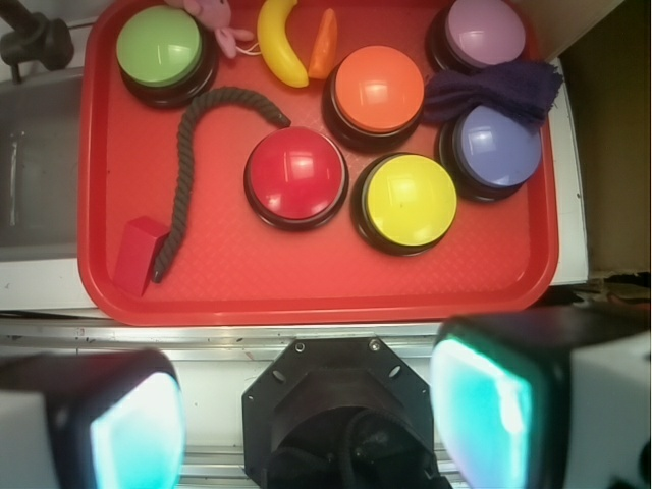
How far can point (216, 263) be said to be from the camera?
0.286 m

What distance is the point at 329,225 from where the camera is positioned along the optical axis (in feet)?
0.950

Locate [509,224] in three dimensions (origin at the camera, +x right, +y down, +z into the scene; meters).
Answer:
(0.180, -0.022, 0.296)

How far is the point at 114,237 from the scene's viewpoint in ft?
0.937

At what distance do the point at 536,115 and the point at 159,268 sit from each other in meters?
0.336

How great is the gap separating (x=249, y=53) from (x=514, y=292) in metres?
0.316

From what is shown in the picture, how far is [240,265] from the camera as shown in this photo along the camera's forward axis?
0.287 metres

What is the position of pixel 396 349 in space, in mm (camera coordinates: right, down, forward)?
(74, 85, 282)

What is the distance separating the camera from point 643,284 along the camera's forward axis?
0.287m

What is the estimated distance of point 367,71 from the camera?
0.850 ft

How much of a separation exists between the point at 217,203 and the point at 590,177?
14.31 inches

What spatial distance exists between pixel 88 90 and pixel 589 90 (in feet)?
1.559

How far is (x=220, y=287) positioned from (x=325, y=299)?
90 mm

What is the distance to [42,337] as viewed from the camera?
28.1 cm

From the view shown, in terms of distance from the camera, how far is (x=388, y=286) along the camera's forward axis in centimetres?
28.9

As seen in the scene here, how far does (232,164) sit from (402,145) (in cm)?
14.9

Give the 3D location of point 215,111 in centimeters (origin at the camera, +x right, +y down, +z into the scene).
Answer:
(-8.3, -12.1, 29.1)

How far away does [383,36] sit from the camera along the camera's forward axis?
299mm
